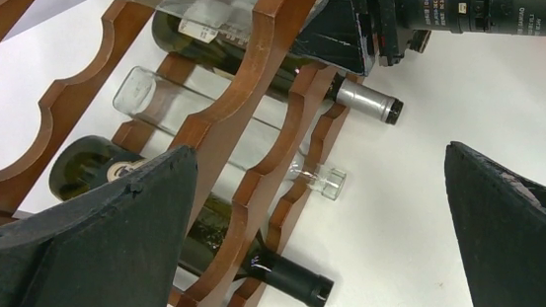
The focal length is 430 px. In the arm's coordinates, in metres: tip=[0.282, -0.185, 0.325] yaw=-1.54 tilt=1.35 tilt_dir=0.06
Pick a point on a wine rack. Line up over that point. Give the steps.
Wine rack: at (265, 48)
Spot straight below the gripper: (364, 255)
Error right in the image ≈ -0.042 m
Error up in the image ≈ 0.089 m
Image right, in the arm's axes = (cos(yaw), sin(yaw)) = (cos(-1.54), sin(-1.54)) = (0.031, -1.000)
Image up, in the arm's axes = (-sin(yaw), cos(yaw)) = (1.000, 0.031)
Move = error right · image right + error up · image up = -0.042 · (0.031, -1.000) + 0.089 · (1.000, 0.031) = (0.088, 0.045) m
Target = tip + move = (0.282, -0.185) + (0.088, 0.045) = (0.370, -0.140) m
Length of the move = √(0.088² + 0.045²) = 0.099 m
Already lined up (within 0.02 m)? 0.099 ≥ 0.02, so no
